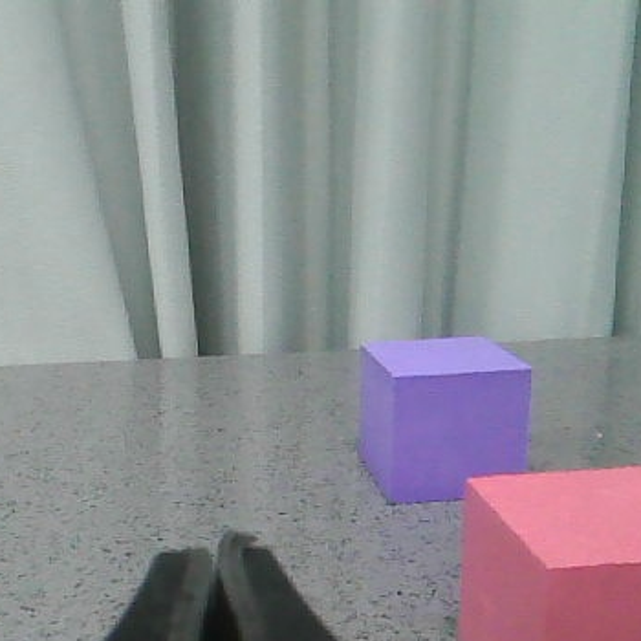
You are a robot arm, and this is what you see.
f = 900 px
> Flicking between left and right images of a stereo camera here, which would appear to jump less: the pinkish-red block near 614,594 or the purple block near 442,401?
The purple block
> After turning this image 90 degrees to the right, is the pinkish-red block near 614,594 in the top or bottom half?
Bottom
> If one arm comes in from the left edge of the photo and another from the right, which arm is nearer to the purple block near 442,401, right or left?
Right
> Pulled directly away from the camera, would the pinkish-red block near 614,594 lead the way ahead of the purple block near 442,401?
No
